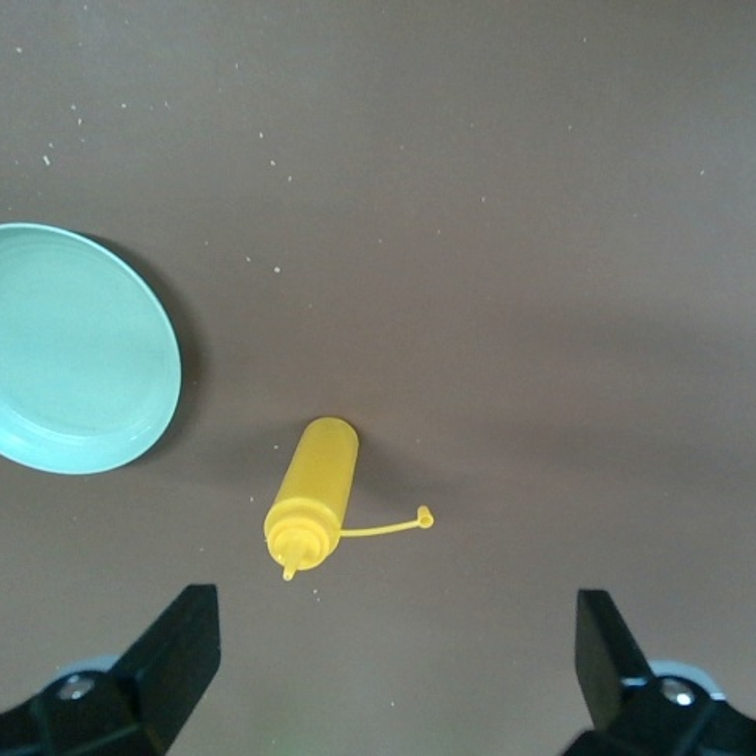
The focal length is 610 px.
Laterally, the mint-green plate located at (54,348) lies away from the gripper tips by 0.296 m left.
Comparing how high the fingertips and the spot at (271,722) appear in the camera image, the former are higher.
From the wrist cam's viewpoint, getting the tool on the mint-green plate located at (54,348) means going up.
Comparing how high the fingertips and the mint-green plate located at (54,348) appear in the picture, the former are lower.
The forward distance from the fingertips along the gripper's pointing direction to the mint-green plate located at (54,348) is 0.328 m.
